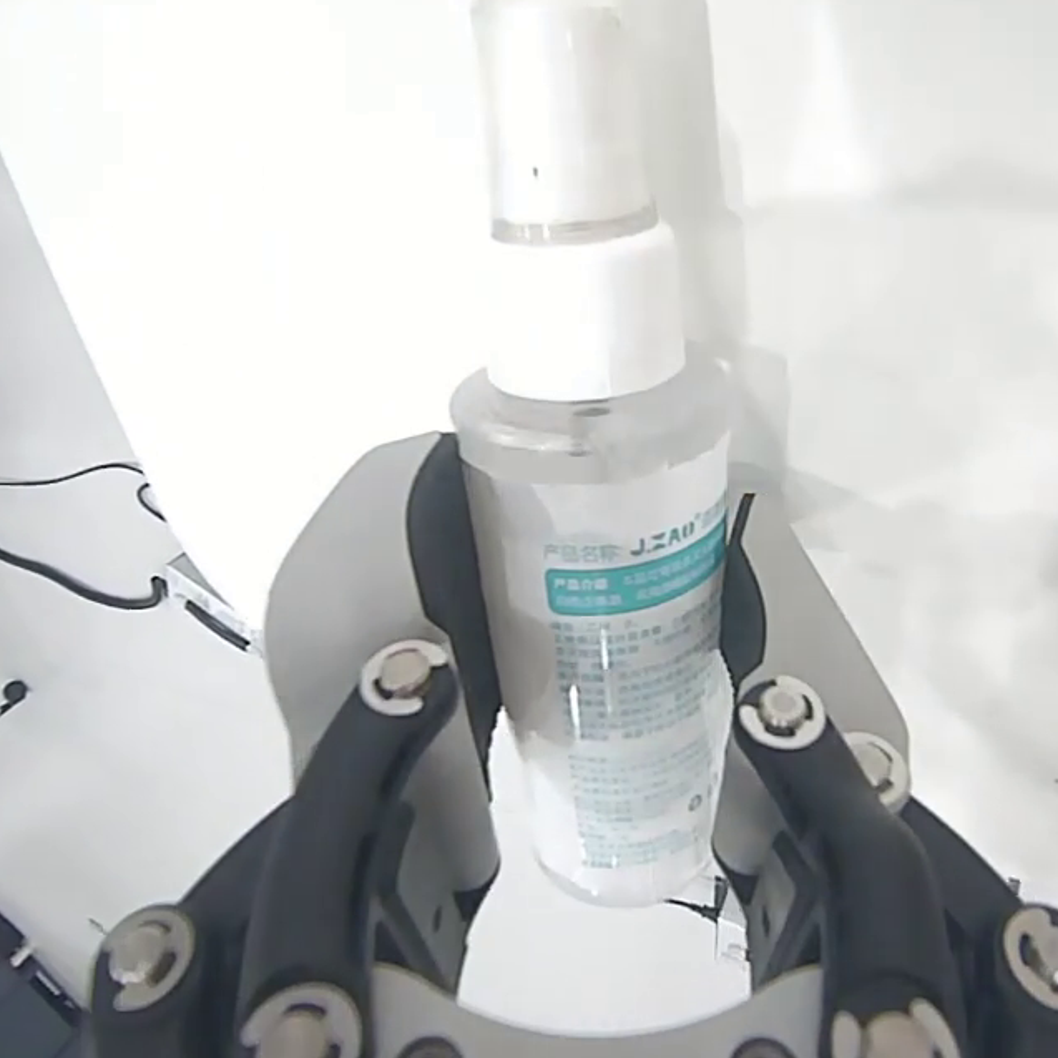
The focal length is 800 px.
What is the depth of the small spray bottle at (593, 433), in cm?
10.7
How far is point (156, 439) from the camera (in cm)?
19.4
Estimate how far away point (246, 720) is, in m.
1.663
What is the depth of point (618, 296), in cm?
9.7
